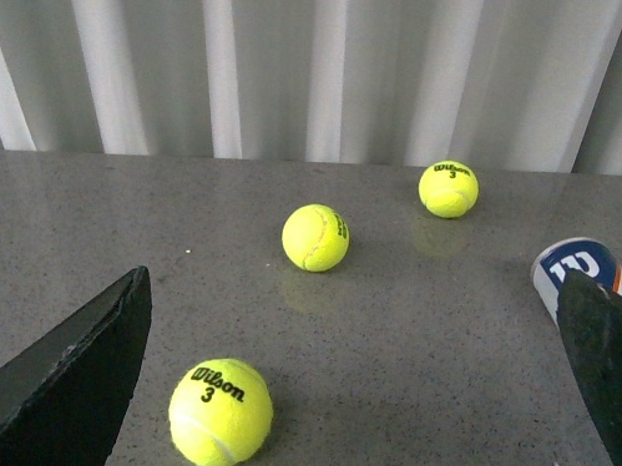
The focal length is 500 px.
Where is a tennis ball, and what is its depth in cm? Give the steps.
Position in the image: (314, 236)
Opposite edges: (315, 204), (315, 271)
Span in the image = 271 - 204 = 67 px
Actual span ≈ 6.5 cm
Distance from the camera = focal length * actual span / span in the image = 500 * 6.5 / 67 = 48.5 cm
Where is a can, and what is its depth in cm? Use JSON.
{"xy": [583, 254], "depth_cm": 38.7}
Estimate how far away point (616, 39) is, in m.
0.60
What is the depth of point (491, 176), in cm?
70.9
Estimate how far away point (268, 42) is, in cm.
63.4
